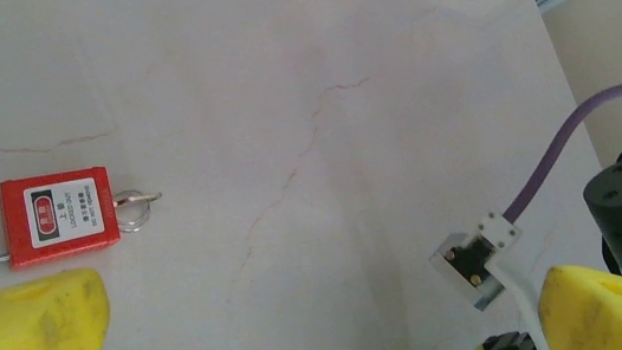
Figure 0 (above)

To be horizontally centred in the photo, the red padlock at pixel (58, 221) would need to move right.
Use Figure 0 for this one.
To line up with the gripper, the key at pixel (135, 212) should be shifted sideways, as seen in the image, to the right.
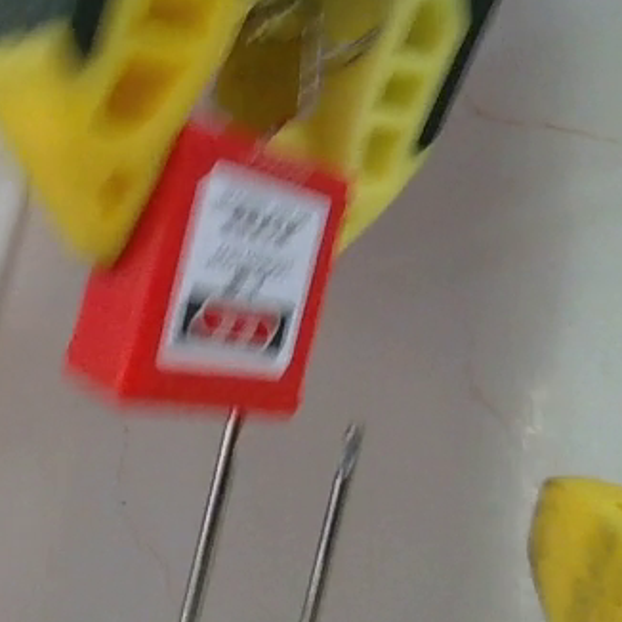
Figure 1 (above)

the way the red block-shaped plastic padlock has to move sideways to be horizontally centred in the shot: right.
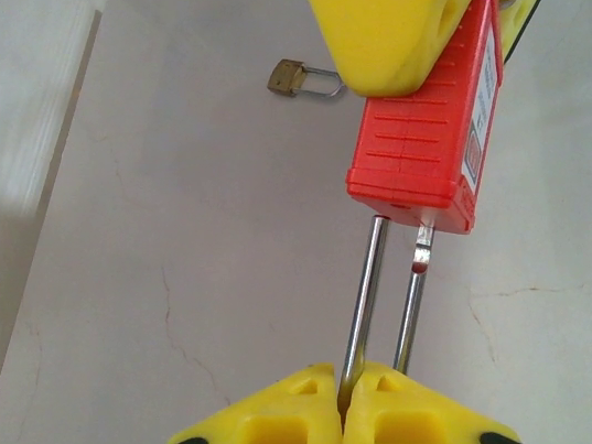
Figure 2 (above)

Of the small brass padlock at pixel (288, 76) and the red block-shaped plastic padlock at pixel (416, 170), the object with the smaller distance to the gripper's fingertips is the red block-shaped plastic padlock.
